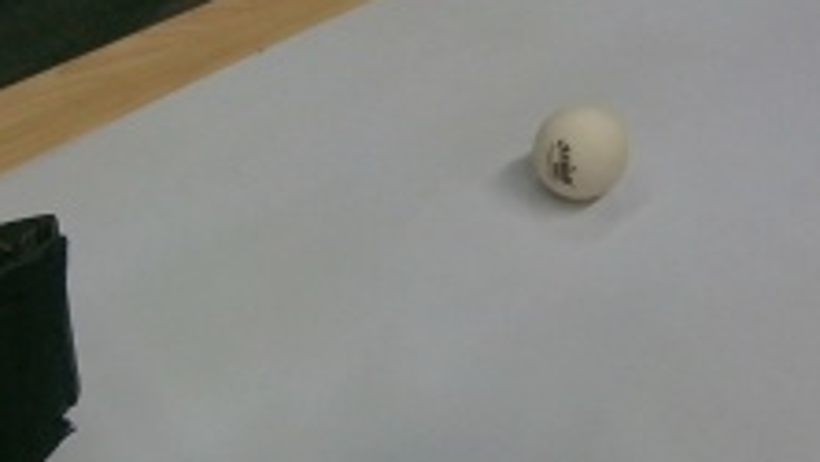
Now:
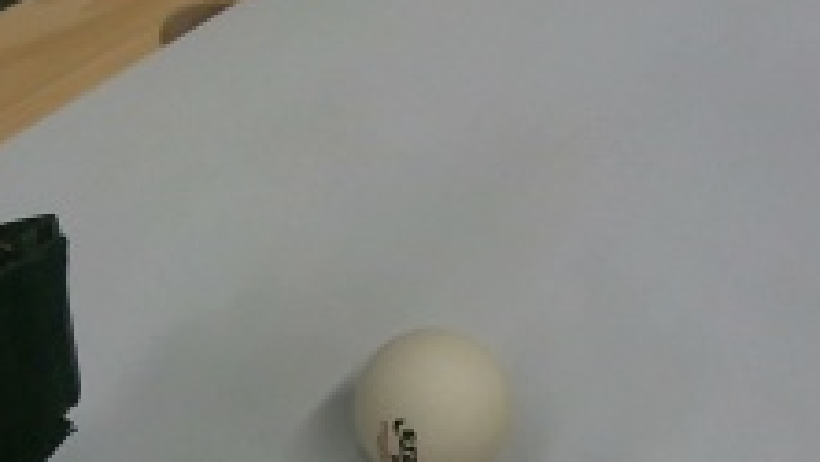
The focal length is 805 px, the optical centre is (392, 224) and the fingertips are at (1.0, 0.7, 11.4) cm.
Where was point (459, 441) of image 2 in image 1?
[596, 155]
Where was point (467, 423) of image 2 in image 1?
[601, 145]
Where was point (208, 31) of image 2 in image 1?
out of view
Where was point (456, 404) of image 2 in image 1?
[595, 133]
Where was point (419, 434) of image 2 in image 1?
[572, 147]
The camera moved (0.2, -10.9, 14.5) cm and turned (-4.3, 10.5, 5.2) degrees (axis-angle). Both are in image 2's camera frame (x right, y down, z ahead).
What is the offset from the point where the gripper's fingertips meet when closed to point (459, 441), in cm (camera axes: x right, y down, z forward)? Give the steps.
Match in image 1: (596, 155)
Lens distortion: small
With the camera's turn undone = (596, 155) rotated by (4.3, -10.5, -5.2) degrees = (436, 85)
Parallax in y = 85 - 441 = -356 px
Pixels from centre = 85 - 224 = -139 px
Depth = (focal length * move down - pixels from centre * move ahead) / parallax = (805 * (-10.9) - (-139) * 14.5) / (-356) = (-8774.5 - (-2015.5)) / (-356) = -6759 / (-356) = 19.0 cm
Right of the camera = (x - centre x) * depth / focal length = (459 - 392) * 19.0 / 805 = 1.6 cm
Down from the camera = (y - centre y) * depth / focal length = (441 - 224) * 19.0 / 805 = 5.1 cm
From the fingertips = (right, down, depth) - fingertips = (1.6, 5.1, 19.0) - (1.0, 0.7, 11.4) = (0.6, 4.4, 7.6) cm
Would closing now pinch that exact spot? no
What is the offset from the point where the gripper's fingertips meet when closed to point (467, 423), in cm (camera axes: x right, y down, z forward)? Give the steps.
Match in image 1: (601, 145)
Lens distortion: small
With the camera's turn undone = (601, 145) rotated by (4.3, -10.5, -5.2) degrees = (440, 75)
Parallax in y = 75 - 423 = -348 px
Pixels from centre = 75 - 224 = -149 px
Depth = (focal length * move down - pixels from centre * move ahead) / parallax = (805 * (-10.9) - (-149) * 14.5) / (-348) = (-8774.5 - (-2160.5)) / (-348) = -6614 / (-348) = 19.0 cm
Right of the camera = (x - centre x) * depth / focal length = (467 - 392) * 19.0 / 805 = 1.8 cm
Down from the camera = (y - centre y) * depth / focal length = (423 - 224) * 19.0 / 805 = 4.7 cm
From the fingertips = (right, down, depth) - fingertips = (1.8, 4.7, 19.0) - (1.0, 0.7, 11.4) = (0.8, 4.0, 7.6) cm
Would closing now pinch that exact spot? no
